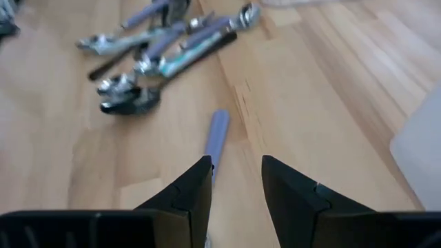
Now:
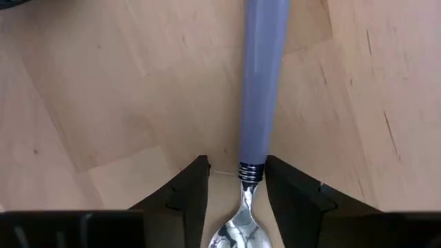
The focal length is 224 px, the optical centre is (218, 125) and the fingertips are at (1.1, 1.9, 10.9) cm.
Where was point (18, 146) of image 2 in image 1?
[92, 174]
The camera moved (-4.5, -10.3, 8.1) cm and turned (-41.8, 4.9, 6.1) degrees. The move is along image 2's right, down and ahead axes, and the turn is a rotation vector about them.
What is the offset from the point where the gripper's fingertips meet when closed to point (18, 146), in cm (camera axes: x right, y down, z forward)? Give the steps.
Same point in image 1: (92, 174)
Lens distortion: small
Without the rotation = (92, 174) rotated by (41.8, -4.9, -6.1) degrees = (48, 15)
Disparity in y = 15 - 146 = -131 px
Pixels from centre = 15 - 125 = -110 px
Depth = (focal length · move down - pixels from centre · move ahead) / disparity = (224 · (-10.3) - (-110) · 8.1) / (-131) = (-2307.2 - (-891)) / (-131) = -1416.2 / (-131) = 10.8 cm
Right of the camera ≈ -9.8 cm
Down from the camera ≈ 1.0 cm
Offset = (right, down, depth) - fingertips = (-9.8, 1.0, 10.8) - (1.1, 1.9, 10.9) = (-10.9, -0.9, -0.1) cm
Would closing now pinch that exact spot? no
